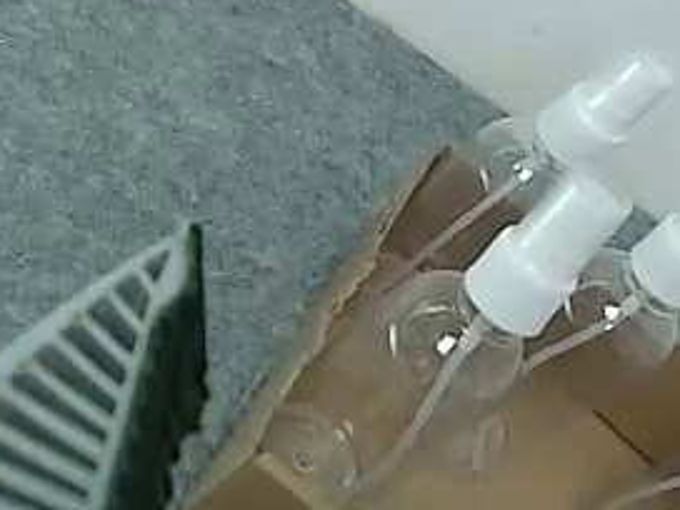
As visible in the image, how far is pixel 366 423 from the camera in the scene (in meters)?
0.401

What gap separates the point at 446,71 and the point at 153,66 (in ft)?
0.537

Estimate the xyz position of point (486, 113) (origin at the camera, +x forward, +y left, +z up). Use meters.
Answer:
(0.542, -0.071, 0.068)

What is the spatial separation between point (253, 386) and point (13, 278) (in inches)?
3.44

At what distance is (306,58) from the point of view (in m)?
0.492

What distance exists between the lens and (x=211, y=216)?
0.415 meters

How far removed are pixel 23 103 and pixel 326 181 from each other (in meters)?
0.126

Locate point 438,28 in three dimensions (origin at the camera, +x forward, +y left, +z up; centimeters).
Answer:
(53.3, -4.7, 10.8)

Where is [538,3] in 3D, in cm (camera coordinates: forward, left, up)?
(51.1, -9.2, 11.5)

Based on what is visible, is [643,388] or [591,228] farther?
[643,388]

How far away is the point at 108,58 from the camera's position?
427mm

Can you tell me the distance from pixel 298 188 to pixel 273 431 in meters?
0.109

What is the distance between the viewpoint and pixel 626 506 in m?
0.450

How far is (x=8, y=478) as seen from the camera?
9.4 cm

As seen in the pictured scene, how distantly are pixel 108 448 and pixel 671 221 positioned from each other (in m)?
0.266

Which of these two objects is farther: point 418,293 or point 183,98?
point 183,98

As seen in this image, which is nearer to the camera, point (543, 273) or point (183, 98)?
point (543, 273)

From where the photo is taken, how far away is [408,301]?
0.322m

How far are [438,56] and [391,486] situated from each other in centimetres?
22.9

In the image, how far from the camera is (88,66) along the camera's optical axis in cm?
41.9

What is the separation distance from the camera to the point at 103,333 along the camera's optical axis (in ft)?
0.363
